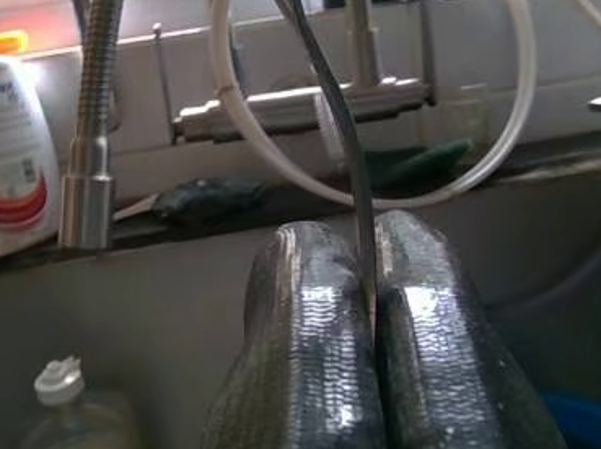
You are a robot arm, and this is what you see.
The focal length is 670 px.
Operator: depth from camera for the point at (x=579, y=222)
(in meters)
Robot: 0.483m
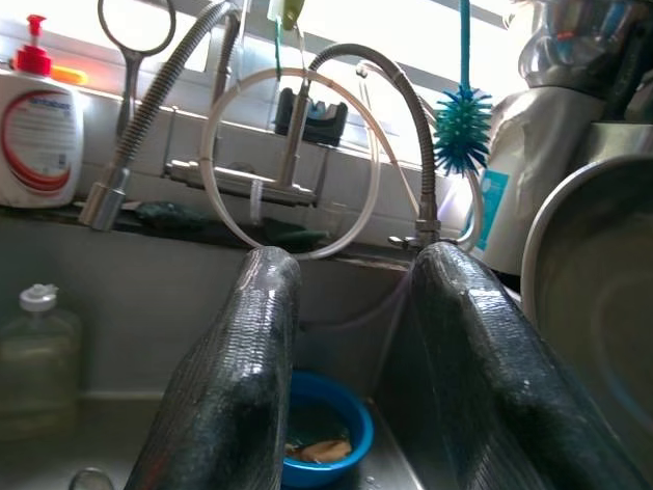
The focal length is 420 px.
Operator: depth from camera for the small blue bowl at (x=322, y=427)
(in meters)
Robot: 0.520m
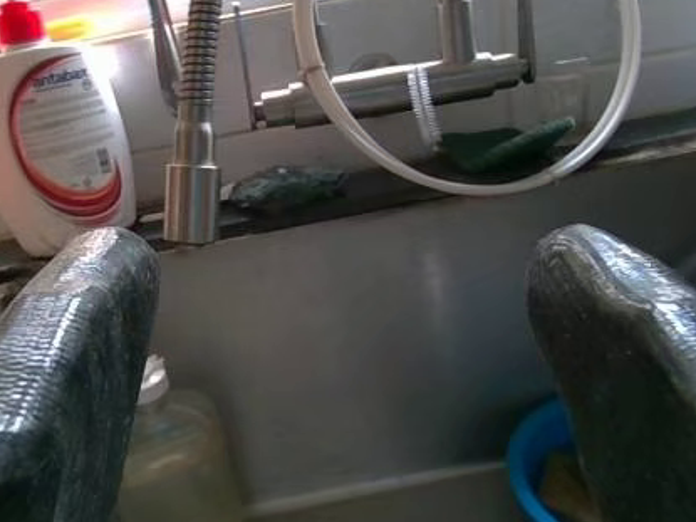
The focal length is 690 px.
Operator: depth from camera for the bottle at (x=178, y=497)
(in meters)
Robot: 0.416m
